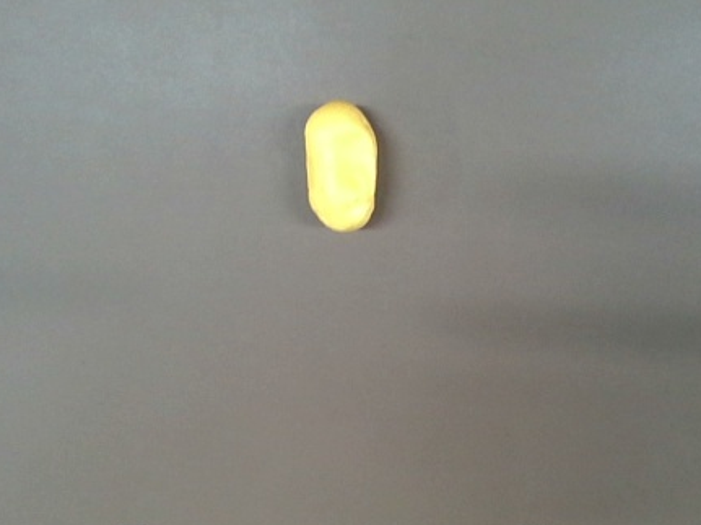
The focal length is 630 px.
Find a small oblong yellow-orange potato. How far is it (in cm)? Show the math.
Location: (340, 134)
Opposite edges: (338, 101), (345, 231)
Size in pixels = sqrt((345 - 338)^2 + (231 - 101)^2) = 130 px
Real size: about 9.2 cm
Distance from the camera = focal length * real size / size in pixels = 630 * 9.2 / 130 = 44.6 cm
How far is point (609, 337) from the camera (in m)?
0.529
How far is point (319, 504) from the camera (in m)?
0.605
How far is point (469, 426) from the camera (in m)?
0.566
